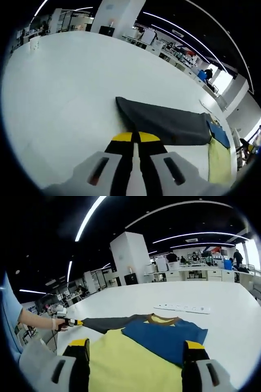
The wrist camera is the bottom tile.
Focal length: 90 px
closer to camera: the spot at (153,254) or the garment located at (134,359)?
Going with the garment located at (134,359).
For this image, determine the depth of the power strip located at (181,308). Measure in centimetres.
About 37.1 cm.
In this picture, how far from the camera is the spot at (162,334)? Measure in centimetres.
I'd say 25.8 cm.
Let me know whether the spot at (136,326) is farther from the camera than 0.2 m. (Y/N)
Y.
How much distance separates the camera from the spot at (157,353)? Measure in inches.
It's roughly 7.8 in from the lens.
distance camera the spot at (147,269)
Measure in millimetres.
2589 mm or so.
